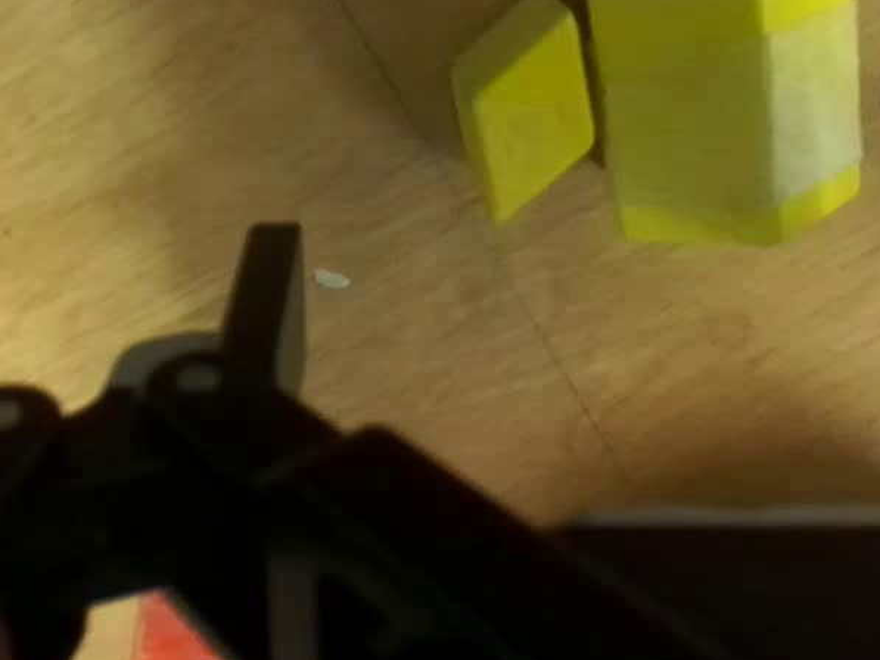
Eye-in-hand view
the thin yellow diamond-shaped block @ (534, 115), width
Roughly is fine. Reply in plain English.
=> To grasp the thin yellow diamond-shaped block @ (534, 115), the gripper must open about 0.02 m.
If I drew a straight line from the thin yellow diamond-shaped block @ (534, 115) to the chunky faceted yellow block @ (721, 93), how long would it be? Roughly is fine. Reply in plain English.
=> The 3D distance between the thin yellow diamond-shaped block @ (534, 115) and the chunky faceted yellow block @ (721, 93) comes to 0.03 m.
